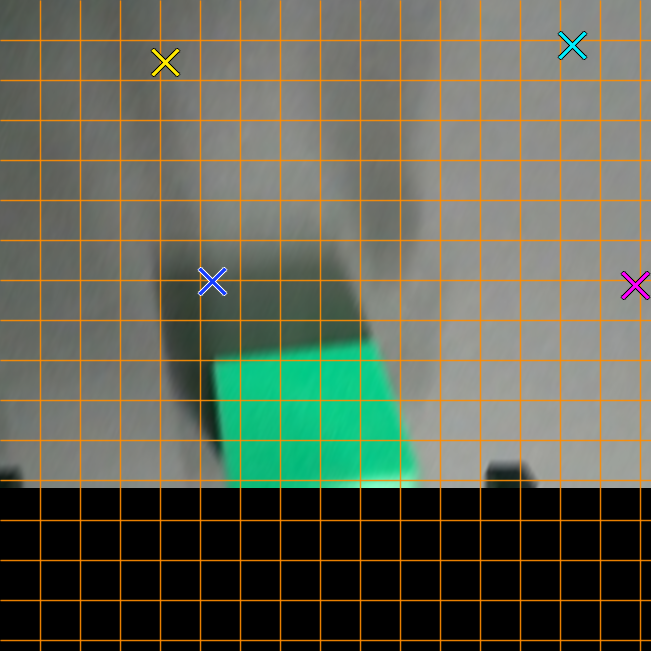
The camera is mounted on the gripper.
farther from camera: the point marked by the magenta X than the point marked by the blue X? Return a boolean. true
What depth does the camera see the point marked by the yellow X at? around 0.122 m
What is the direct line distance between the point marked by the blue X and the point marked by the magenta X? around 0.092 m
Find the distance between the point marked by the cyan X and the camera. around 0.134 m
